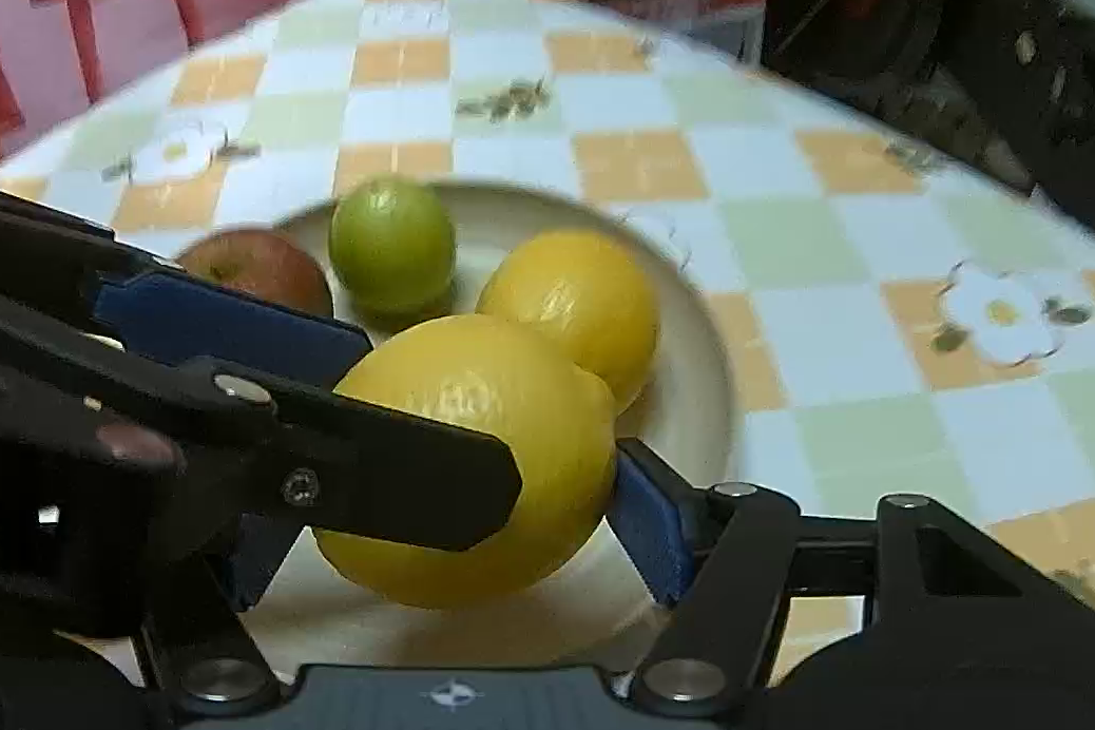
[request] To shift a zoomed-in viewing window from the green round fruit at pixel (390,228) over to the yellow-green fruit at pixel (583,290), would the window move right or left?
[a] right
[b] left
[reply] a
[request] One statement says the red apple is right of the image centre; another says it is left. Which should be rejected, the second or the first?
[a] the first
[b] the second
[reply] a
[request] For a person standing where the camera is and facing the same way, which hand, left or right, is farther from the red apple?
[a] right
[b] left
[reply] a
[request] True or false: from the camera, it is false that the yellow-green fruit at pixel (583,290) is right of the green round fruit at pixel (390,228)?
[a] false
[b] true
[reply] a
